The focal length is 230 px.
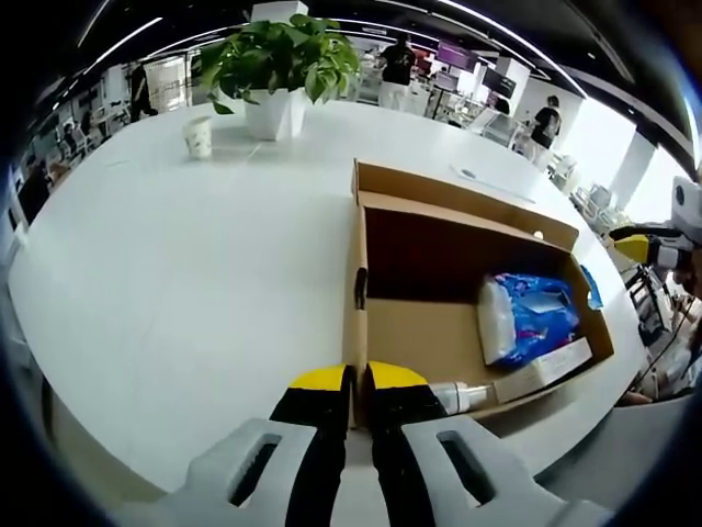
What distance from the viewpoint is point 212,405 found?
0.444ft

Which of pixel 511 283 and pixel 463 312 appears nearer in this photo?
pixel 511 283

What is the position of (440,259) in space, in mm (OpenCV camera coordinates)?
(76, -1, 206)

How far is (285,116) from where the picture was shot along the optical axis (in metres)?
0.410

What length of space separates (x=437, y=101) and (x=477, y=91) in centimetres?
90.2

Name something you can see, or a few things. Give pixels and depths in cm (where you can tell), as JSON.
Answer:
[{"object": "white table", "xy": [187, 286], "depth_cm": 20.0}, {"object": "paper cup", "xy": [197, 137], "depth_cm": 33.2}, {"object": "soft blue-and-white packet", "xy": [527, 318], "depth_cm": 18.0}, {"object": "open cardboard shoe box", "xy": [439, 329], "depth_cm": 21.5}, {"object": "white tube", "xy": [461, 393], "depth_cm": 15.0}, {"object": "potted plant", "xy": [280, 66]}]

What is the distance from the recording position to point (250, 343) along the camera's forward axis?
18.0 cm

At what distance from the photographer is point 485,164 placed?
60.7 centimetres

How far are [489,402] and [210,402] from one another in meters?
0.244

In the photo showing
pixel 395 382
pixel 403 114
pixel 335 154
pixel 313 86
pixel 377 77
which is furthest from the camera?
pixel 377 77

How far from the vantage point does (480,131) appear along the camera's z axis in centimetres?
218.8

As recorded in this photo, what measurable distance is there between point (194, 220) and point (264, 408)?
0.856ft

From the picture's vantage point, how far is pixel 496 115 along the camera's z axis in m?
2.009

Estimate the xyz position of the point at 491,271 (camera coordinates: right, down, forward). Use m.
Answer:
(0.148, 0.012, 0.228)

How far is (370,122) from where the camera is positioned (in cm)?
64.5

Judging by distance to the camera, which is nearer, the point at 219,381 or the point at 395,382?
the point at 395,382

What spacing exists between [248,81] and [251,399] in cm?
49.1

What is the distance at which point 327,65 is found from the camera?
36.2cm
